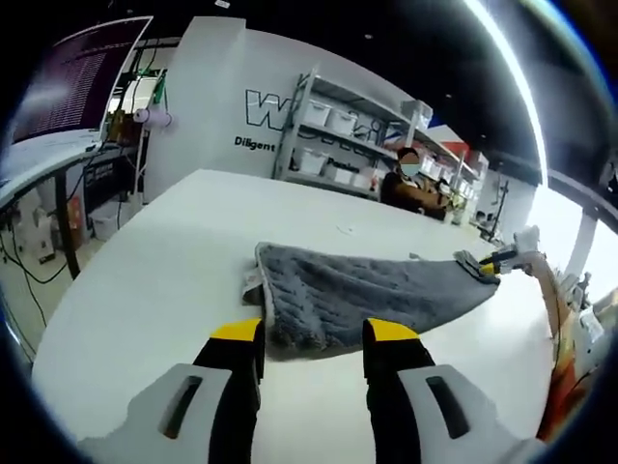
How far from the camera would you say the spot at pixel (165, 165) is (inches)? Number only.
76.4
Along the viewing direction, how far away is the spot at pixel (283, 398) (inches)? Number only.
4.3
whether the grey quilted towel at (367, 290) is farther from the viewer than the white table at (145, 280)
Yes.
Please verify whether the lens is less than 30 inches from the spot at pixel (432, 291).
Yes.
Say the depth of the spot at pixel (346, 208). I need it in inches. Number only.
31.0
